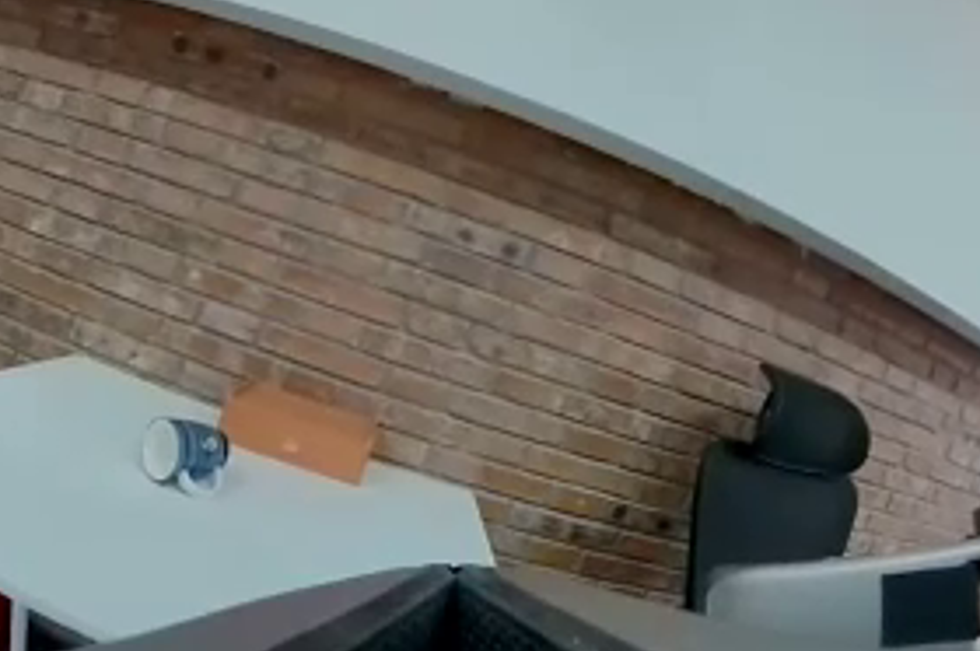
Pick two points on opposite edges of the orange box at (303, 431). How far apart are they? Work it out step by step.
Actual span: about 23.3 cm
Endpoints: (224, 407), (368, 452)
Span in pixels = sqrt((368 - 224)^2 + (452 - 407)^2) = 151 px
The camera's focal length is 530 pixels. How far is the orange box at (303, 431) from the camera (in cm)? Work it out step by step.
Depth = focal length * actual span / span in pixels = 530 * 23.3 / 151 = 81.8 cm
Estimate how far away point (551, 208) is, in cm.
93.6
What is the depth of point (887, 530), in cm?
102.4
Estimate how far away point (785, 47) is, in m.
0.802
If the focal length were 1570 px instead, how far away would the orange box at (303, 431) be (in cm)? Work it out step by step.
Depth = focal length * actual span / span in pixels = 1570 * 23.3 / 151 = 242.3 cm
